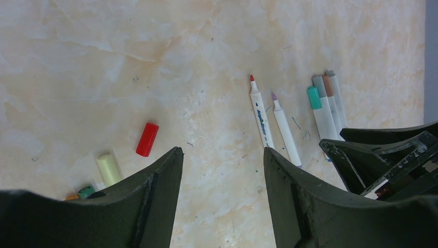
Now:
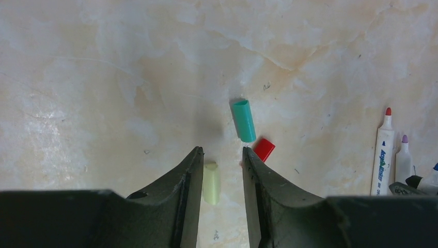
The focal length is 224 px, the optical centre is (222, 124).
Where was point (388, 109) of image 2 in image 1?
[251, 76]
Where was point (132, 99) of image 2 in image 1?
[3, 115]
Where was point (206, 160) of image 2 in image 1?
[100, 153]
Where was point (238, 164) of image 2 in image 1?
[132, 149]
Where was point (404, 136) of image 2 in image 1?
[273, 94]
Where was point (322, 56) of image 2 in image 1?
[178, 45]
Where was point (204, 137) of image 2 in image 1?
[90, 133]
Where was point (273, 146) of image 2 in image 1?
[158, 127]
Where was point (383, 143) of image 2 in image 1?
[256, 104]
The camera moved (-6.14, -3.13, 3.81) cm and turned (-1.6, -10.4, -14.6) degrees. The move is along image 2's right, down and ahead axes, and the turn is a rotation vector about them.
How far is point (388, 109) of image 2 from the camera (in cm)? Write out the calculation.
In image 1: (251, 76)
Lens distortion: small
Without the rotation = (251, 76) rotated by (1.6, 10.4, 14.6) degrees = (307, 82)
Shift in x = 307 − 388 = -81 px
Pixels from centre = 307 − 222 = 85 px
Depth = (focal length × move right − pixels from centre × move ahead) ÷ shift = (224 × (-6.14) − 85 × 3.81) ÷ (-81) = (-1375.36 − 323.85) ÷ (-81) = -1699.21 ÷ (-81) = 21.0 cm
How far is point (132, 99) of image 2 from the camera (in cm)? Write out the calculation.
In image 1: (3, 115)
Lens distortion: small
Without the rotation = (3, 115) rotated by (1.6, 10.4, 14.6) degrees = (79, 67)
Shift in x = 79 − 132 = -53 px
Pixels from centre = 79 − 222 = -143 px
Depth = (focal length × move right − pixels from centre × move ahead) ÷ shift = (224 × (-6.14) − (-143) × 3.81) ÷ (-53) = (-1375.36 − (-544.83)) ÷ (-53) = -830.53 ÷ (-53) = 15.7 cm
